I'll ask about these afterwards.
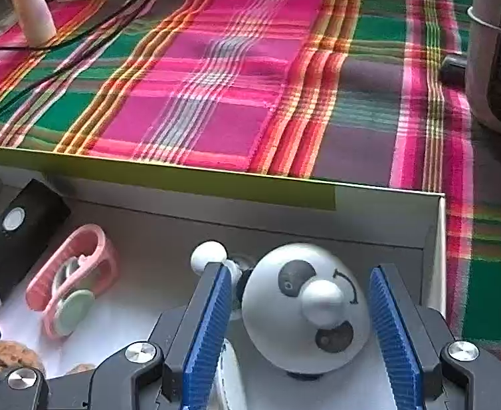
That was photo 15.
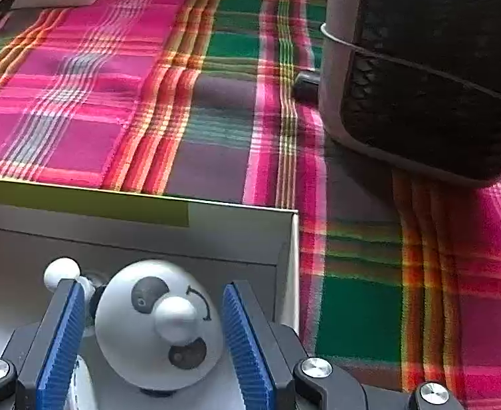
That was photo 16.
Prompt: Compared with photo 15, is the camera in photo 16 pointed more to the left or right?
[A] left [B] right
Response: B

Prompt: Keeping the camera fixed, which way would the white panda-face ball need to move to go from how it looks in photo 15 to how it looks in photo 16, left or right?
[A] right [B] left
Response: B

